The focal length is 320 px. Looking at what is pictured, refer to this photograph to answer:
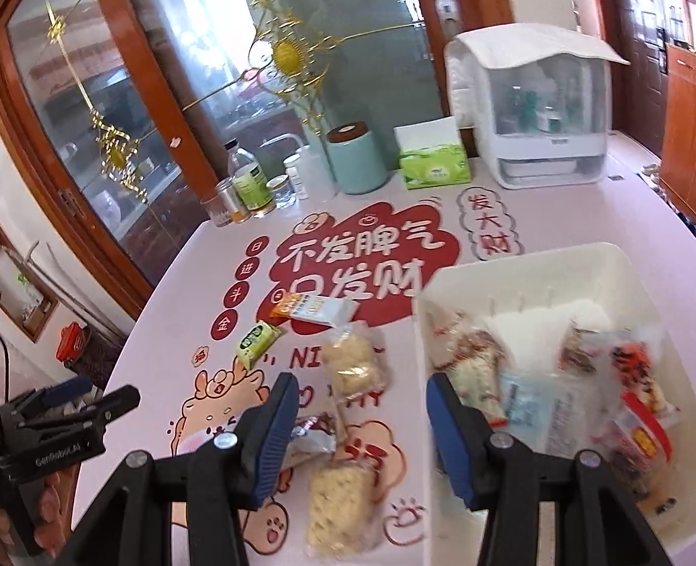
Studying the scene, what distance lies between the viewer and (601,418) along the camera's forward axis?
0.177m

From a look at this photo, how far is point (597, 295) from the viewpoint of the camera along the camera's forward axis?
0.292 meters

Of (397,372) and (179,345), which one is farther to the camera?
(179,345)

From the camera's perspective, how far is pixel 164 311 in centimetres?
59.3

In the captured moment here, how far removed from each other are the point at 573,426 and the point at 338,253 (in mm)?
424

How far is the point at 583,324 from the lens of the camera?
0.287 metres

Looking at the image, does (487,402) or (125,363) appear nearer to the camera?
(487,402)

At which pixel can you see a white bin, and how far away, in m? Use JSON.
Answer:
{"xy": [541, 272], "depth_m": 0.292}

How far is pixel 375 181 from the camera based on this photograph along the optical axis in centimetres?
63.1

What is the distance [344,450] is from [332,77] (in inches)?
26.82

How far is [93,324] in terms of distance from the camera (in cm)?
120.3

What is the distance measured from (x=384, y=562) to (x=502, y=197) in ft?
1.844

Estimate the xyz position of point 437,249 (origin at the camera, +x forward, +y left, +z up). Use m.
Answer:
(0.458, -0.134, 0.051)

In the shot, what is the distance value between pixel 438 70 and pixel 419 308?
54.1 centimetres

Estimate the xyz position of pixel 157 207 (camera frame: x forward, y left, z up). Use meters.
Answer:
(0.943, 0.676, 0.274)

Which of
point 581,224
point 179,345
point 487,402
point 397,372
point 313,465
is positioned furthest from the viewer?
point 179,345

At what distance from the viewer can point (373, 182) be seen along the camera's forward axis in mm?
630

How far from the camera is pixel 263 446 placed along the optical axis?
73 millimetres
